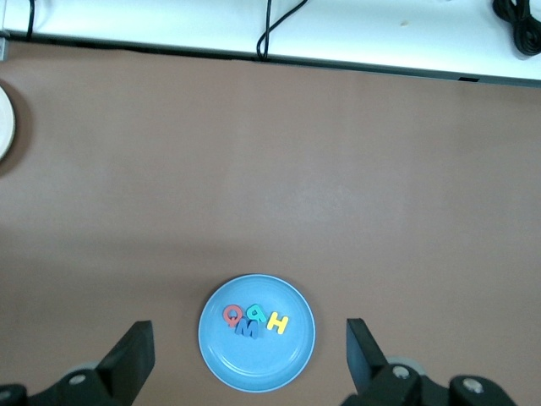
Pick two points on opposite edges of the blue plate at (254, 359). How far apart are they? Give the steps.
Physical size ≈ 19.6 cm
Edges: (199, 333), (314, 333)
Size in pixels = 314 - 199 = 115 px
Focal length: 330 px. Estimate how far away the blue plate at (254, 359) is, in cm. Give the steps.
Depth = focal length × physical size / size in pixels = 330 × 19.6 / 115 = 56.2 cm
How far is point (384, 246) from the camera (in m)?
0.588
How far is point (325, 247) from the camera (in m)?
0.585
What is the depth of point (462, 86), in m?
0.610
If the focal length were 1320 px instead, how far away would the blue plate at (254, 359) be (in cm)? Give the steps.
Depth = focal length × physical size / size in pixels = 1320 × 19.6 / 115 = 225.0 cm
